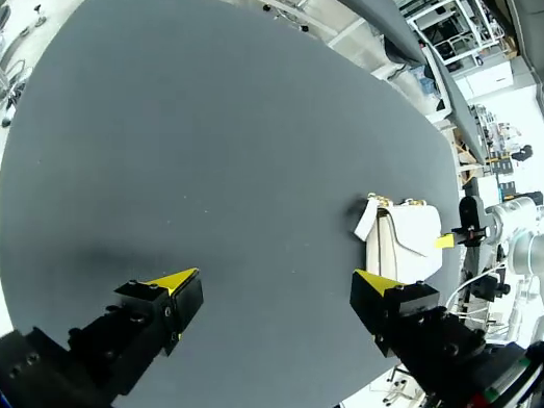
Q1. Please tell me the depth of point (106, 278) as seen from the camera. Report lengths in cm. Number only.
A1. 15.9

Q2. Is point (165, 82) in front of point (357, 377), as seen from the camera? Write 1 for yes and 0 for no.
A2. 1

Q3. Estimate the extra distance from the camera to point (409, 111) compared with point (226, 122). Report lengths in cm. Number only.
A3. 24.3

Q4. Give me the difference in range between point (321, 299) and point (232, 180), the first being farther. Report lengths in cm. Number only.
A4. 4.1

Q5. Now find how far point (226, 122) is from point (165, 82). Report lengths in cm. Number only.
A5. 8.8

